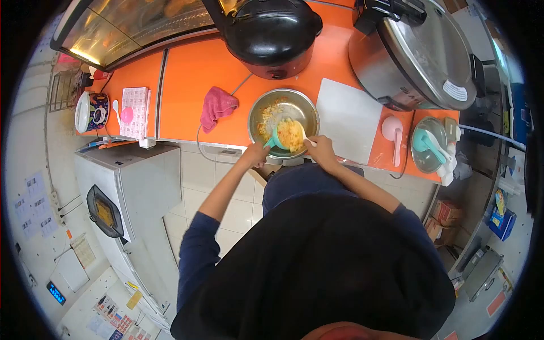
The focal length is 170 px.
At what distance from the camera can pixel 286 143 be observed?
57.8 centimetres

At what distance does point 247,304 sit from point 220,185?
27.9 cm

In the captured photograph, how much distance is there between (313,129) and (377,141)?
0.271 m

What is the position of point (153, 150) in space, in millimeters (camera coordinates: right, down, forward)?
(-1127, -229, 1358)

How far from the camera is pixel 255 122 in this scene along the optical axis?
59.5 cm

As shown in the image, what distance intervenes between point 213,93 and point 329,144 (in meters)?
0.486

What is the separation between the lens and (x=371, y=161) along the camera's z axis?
1.981 ft

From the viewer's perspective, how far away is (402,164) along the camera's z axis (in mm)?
603

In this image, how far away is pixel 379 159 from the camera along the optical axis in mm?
595

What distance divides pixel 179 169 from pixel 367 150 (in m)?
1.662

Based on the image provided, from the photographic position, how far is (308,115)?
0.571m

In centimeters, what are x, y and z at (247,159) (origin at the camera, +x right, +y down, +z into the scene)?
(-6.3, -3.9, 44.5)

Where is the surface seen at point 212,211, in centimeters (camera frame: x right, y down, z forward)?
(-14.3, 8.9, 39.5)

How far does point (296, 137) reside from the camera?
22.92 inches

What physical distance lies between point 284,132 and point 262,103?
12.8 cm

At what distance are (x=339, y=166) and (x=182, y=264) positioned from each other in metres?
0.425

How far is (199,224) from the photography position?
371mm

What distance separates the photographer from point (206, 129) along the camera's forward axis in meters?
0.650
